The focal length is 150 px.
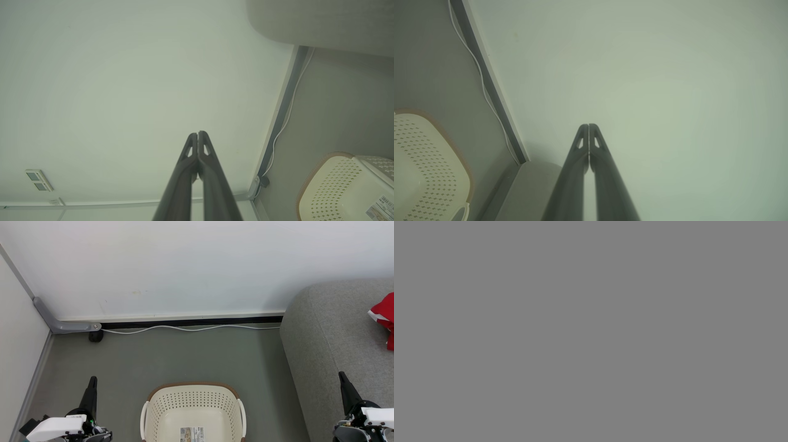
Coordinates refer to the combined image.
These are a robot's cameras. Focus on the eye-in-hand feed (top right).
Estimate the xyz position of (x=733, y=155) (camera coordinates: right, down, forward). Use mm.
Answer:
(790, 218, 804)

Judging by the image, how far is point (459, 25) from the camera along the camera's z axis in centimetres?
54.2

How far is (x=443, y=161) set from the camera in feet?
1.217

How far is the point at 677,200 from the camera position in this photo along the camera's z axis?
105.4cm

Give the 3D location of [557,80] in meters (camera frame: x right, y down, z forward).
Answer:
(-0.150, -0.160, 0.653)

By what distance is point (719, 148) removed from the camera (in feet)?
2.594

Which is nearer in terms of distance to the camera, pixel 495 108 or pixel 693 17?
pixel 693 17

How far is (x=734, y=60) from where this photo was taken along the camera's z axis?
1.897ft

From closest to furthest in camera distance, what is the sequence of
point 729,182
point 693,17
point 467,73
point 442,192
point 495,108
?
point 442,192 < point 693,17 < point 467,73 < point 495,108 < point 729,182

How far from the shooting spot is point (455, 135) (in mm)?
515

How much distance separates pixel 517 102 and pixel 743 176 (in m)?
1.383

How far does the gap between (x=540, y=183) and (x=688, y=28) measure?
33.85 inches

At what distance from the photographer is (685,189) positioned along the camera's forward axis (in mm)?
978

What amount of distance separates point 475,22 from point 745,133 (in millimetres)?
1322

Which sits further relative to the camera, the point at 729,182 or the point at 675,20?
the point at 729,182

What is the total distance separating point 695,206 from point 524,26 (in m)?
1.524

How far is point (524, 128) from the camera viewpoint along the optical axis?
0.810m
